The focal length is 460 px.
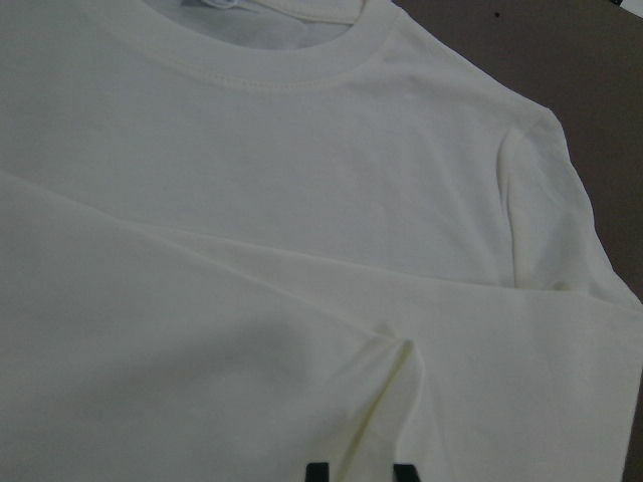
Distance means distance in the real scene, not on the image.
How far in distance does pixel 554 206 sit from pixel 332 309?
0.168 m

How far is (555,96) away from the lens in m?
0.327

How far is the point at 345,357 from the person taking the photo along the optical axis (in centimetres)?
20.2

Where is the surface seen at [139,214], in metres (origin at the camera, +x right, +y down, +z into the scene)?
(-0.075, -0.010, 0.190)

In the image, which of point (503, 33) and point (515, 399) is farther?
point (503, 33)

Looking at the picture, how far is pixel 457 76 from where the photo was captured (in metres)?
0.296

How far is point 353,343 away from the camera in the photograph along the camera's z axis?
0.206 meters

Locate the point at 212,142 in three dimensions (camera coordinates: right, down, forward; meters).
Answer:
(-0.051, -0.045, 0.215)

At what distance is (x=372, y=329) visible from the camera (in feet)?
0.694

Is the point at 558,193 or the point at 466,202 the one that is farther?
the point at 558,193

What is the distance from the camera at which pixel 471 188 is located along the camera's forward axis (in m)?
0.266

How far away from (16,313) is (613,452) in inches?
11.08

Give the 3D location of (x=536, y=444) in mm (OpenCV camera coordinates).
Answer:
(103, 99, 223)

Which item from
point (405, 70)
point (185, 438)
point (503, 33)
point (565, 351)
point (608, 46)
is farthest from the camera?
point (608, 46)

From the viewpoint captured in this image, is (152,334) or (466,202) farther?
(466,202)

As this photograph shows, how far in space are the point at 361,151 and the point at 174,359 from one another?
139 mm

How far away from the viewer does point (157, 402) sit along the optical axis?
16.7 centimetres

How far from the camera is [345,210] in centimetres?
22.9

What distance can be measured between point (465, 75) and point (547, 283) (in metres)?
0.140

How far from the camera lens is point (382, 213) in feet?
0.777

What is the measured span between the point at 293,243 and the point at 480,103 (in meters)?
0.166

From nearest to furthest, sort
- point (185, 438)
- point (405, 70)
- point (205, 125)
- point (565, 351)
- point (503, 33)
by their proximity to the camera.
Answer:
point (185, 438) → point (205, 125) → point (565, 351) → point (405, 70) → point (503, 33)

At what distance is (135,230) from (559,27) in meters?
0.352
